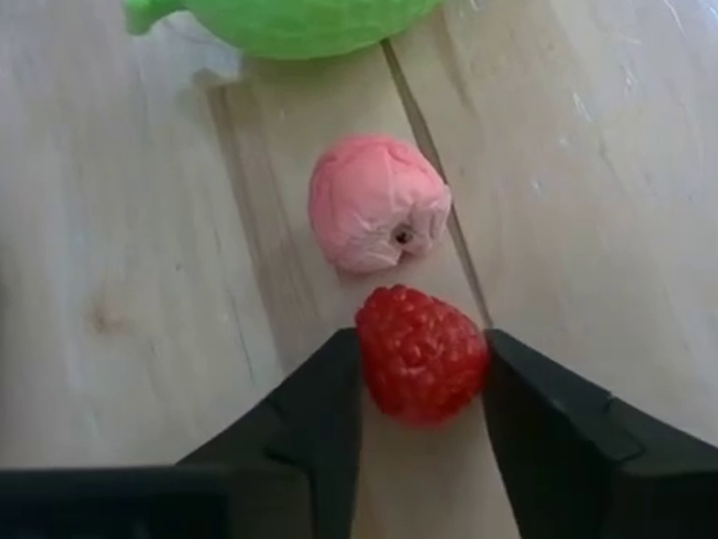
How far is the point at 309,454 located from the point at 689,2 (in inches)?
5.54

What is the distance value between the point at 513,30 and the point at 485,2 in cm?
1.0

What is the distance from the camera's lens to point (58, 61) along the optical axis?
0.444ft

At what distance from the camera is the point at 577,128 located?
0.122m

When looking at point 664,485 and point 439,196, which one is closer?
point 664,485

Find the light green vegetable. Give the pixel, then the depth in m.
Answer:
[312, 2], 0.100 m

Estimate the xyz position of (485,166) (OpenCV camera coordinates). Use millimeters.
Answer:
(29, -24, 121)

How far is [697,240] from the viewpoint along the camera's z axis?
0.115 m

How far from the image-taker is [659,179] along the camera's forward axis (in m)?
0.118

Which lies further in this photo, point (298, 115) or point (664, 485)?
point (298, 115)

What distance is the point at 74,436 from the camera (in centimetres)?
11.4

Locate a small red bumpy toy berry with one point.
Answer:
(419, 354)

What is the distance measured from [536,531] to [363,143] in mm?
71

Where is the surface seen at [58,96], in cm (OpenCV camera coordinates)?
(-7.3, -4.2, 13.3)

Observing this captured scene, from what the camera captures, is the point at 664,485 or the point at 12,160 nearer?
the point at 664,485

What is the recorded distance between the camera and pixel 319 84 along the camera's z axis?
0.129 m

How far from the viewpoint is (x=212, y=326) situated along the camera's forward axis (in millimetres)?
117

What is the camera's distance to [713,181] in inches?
4.62

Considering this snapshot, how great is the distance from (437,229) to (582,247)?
1.36 inches
